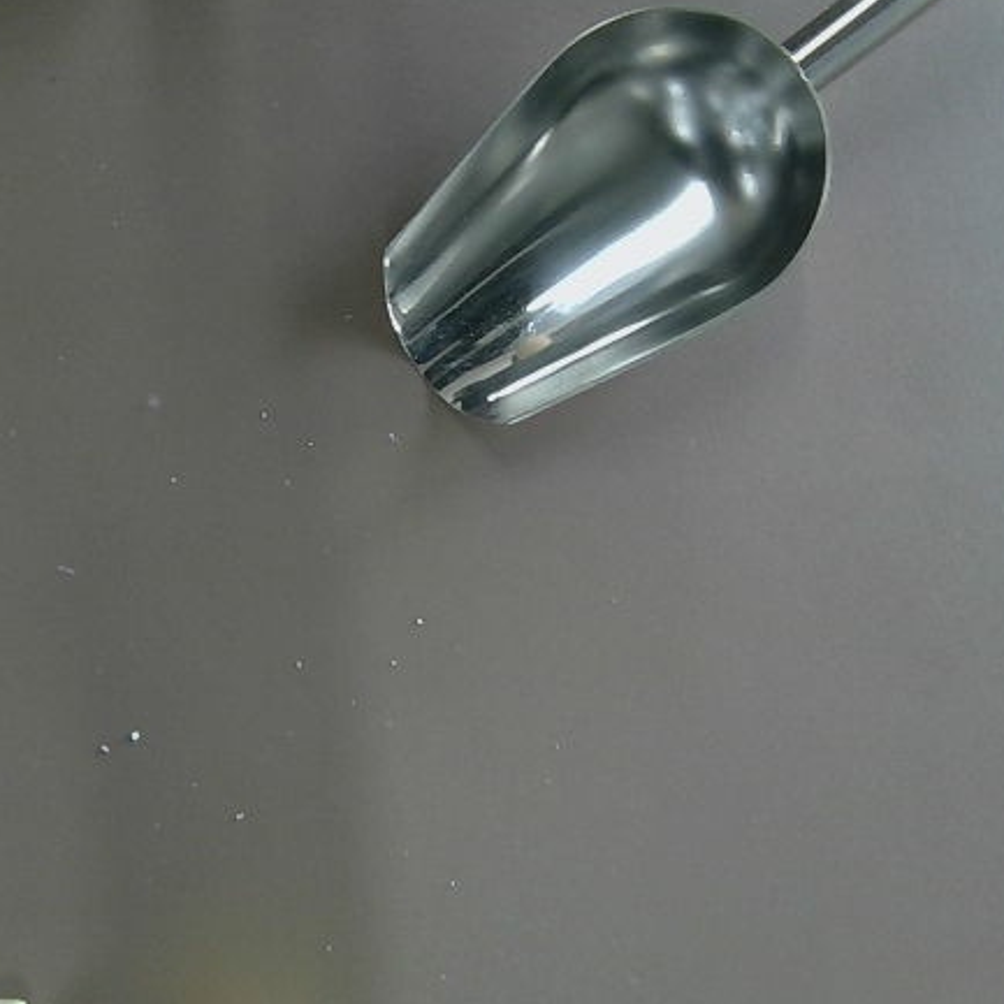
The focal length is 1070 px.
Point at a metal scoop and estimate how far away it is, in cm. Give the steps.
Position in the image: (622, 209)
Endpoints: (619, 17), (817, 216)
Apparent size = √((817 − 619)² + (216 − 17)²) = 281 px
Physical size ≈ 8.5 cm
Distance from the camera = focal length × physical size / apparent size = 1070 × 8.5 / 281 = 32.4 cm
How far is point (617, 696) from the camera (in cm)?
35.5
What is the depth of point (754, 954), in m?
0.350
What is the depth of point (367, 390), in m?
0.361
